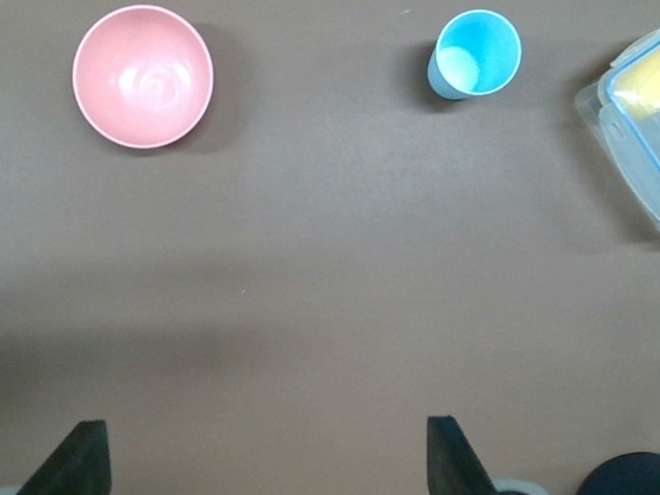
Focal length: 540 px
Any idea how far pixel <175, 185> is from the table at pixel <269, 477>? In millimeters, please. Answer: 332mm.
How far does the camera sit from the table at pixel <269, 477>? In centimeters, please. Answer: 59.4cm.
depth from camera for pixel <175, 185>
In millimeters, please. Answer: 557mm.
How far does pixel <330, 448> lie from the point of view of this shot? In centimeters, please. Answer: 59.4cm.
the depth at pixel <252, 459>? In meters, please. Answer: 0.591m.
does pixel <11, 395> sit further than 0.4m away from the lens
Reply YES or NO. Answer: YES.
